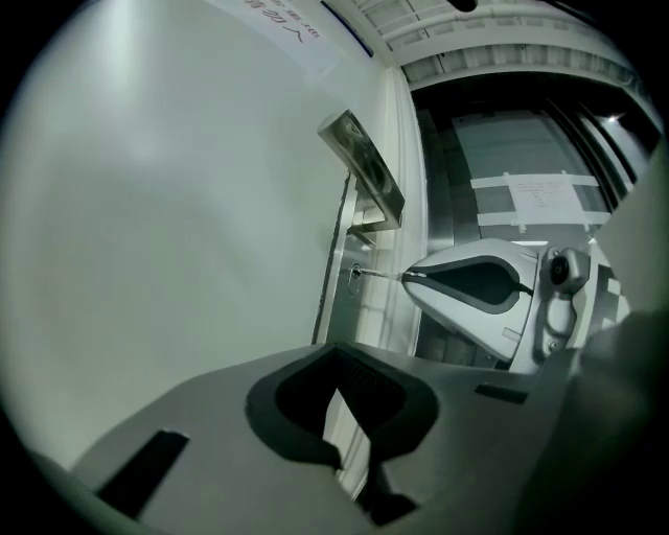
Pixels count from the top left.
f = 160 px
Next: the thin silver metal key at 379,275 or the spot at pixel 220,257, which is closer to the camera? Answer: the spot at pixel 220,257
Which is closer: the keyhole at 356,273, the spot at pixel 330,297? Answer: the spot at pixel 330,297
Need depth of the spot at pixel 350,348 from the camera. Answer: approx. 96 millimeters
